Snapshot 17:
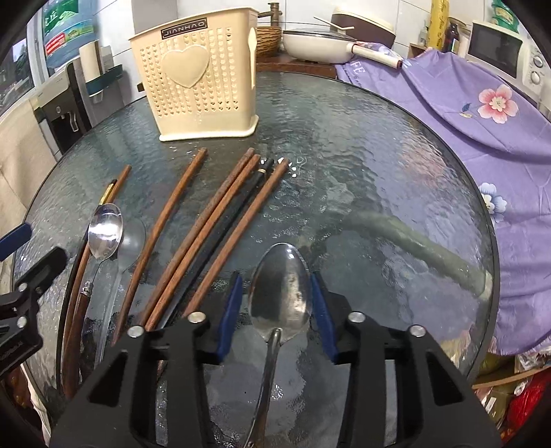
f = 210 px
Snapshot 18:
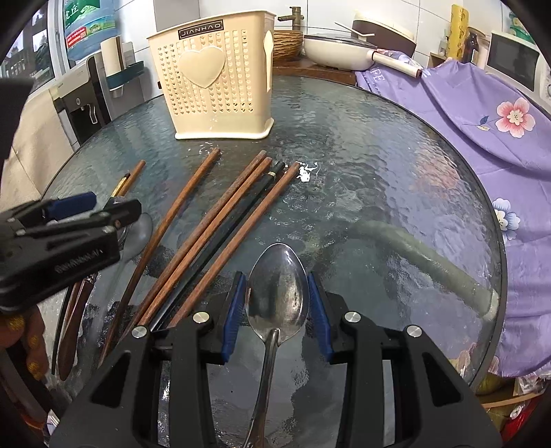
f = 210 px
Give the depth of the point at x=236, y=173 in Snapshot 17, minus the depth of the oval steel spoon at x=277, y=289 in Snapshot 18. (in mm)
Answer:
74
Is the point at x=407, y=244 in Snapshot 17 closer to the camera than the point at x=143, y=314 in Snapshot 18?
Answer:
No
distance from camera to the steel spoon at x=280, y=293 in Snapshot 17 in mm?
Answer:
113
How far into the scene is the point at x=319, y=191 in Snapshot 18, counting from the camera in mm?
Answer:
186
